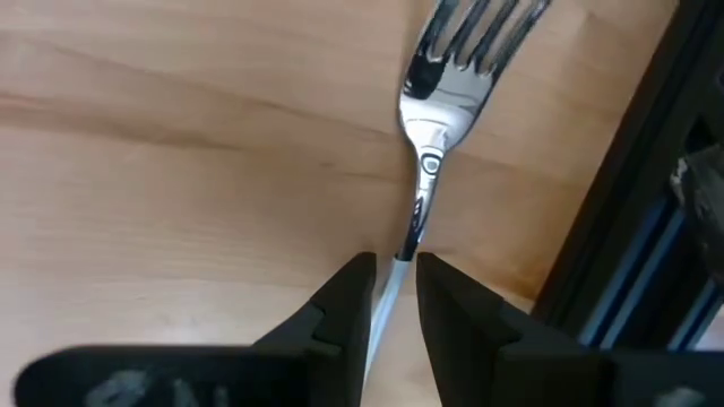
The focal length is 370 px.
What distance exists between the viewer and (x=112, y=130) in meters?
0.076

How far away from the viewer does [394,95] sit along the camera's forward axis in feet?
0.301

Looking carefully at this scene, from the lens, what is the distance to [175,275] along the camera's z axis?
0.091m

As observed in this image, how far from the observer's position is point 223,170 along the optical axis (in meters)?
0.086

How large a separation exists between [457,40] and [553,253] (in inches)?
3.35

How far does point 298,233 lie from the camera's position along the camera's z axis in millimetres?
97

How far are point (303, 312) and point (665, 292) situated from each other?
0.150m

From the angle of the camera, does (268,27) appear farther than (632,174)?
No

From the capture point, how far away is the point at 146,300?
0.091 meters

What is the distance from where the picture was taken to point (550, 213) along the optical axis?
0.404 feet

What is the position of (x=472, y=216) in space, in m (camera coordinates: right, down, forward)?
(0.034, 0.004, 0.113)

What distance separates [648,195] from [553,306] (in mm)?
51

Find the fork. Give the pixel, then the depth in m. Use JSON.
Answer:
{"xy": [436, 92], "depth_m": 0.094}

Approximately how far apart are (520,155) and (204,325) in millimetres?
103

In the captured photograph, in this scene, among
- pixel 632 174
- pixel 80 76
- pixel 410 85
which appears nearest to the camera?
pixel 80 76

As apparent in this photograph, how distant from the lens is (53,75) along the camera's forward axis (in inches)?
2.73

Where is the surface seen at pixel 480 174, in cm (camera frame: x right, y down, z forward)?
(3.5, -0.9, 10.9)

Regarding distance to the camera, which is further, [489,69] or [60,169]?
[489,69]
